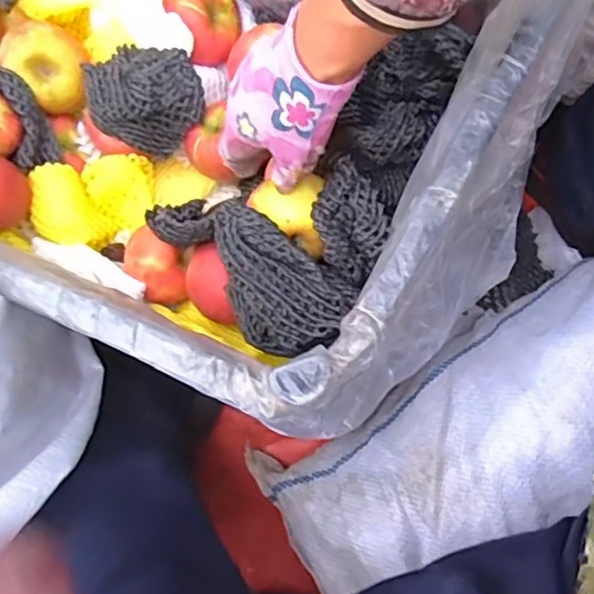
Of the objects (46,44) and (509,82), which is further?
(46,44)

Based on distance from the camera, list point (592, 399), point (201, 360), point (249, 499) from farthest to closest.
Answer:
point (249, 499) > point (592, 399) > point (201, 360)

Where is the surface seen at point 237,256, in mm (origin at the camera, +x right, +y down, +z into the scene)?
(-41, -29, 450)

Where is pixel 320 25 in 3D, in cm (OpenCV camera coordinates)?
(1.3, -14.0, 32.0)

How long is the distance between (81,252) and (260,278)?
0.563 ft

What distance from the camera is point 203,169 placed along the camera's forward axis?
0.565 metres

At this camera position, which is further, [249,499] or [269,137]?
[249,499]

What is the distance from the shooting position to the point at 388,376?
334 millimetres

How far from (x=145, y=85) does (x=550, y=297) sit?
36.3 centimetres

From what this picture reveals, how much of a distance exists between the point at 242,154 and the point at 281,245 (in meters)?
0.067

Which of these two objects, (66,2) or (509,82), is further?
(66,2)

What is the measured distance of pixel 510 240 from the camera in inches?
14.70

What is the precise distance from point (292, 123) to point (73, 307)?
6.48 inches

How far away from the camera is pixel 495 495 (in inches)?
16.06

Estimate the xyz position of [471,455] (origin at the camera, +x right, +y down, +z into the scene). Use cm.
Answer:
(12.2, 11.1, 42.1)

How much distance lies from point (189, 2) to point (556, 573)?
20.18 inches

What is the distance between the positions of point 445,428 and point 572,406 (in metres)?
0.091

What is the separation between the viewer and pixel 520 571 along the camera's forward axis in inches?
13.36

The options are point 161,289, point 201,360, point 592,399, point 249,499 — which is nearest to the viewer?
point 201,360

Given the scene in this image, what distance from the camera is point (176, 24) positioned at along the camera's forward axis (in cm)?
53.0

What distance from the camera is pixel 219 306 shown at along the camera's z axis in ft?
1.623

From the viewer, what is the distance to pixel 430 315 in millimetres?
344

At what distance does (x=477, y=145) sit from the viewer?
29.9cm
